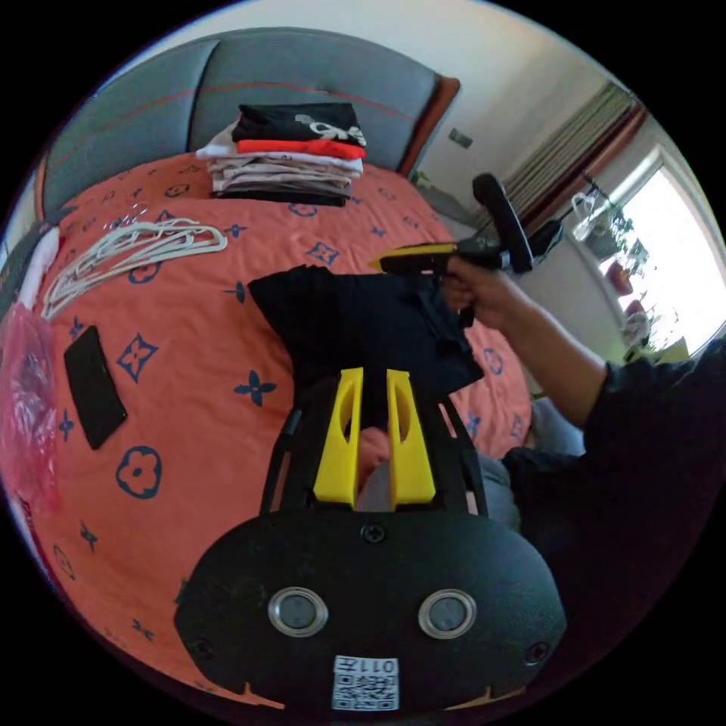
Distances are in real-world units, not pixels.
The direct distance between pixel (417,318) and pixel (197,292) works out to 39.1 cm.
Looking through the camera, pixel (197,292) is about 25.7 cm away.
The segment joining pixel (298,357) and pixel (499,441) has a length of 44.1 cm.
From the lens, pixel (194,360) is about 22.9 cm away.
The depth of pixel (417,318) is 40.0 cm.
